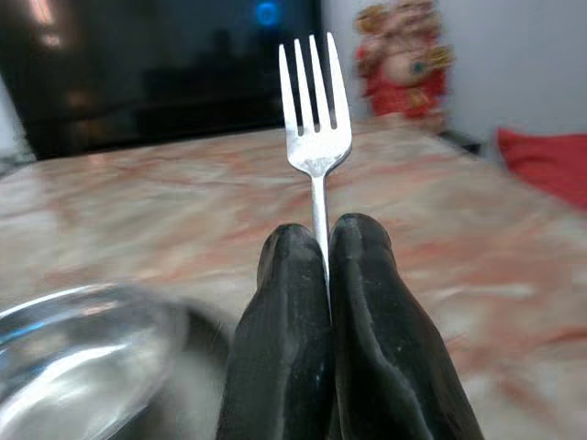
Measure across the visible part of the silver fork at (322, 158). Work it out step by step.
Actual size ≈ 2.0 cm
Edges: (289, 161), (346, 156)
Apparent size = √((346 − 289)² + (161 − 156)²) = 57 px
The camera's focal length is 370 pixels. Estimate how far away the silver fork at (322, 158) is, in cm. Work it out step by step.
Depth = focal length × actual size ÷ apparent size = 370 × 2.0 ÷ 57 = 13.0 cm
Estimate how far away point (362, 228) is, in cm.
9.3
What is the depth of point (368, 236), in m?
0.09
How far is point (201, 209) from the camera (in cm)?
49.8
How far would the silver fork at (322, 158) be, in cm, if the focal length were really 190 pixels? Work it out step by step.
Depth = focal length × actual size ÷ apparent size = 190 × 2.0 ÷ 57 = 6.7 cm
